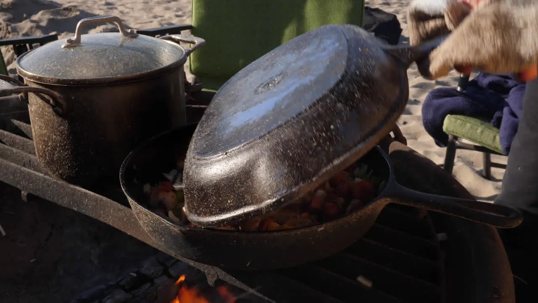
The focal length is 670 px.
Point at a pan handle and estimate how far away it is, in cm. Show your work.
Location: (458, 207)
Endpoints: (388, 194), (522, 220)
Apparent size = √((522 - 388)² + (220 - 194)²) = 136 px
True size ≈ 13.7 cm
Distance = focal length · true size / apparent size = 670 · 13.7 / 136 = 67.5 cm
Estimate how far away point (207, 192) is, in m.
0.662
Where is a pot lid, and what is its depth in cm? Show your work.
Location: (291, 124)
Endpoints: (185, 205), (385, 53)
Apparent size = √((385 - 185)² + (205 - 53)²) = 251 px
True size ≈ 24.0 cm
Distance = focal length · true size / apparent size = 670 · 24.0 / 251 = 64.1 cm
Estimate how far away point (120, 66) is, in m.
0.812
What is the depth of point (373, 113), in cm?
62.0
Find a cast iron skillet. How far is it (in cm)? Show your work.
Location: (270, 240)
Endpoints: (130, 203), (518, 224)
Apparent size = √((518 - 130)² + (224 - 203)²) = 389 px
True size ≈ 40.4 cm
Distance = focal length · true size / apparent size = 670 · 40.4 / 389 = 69.6 cm
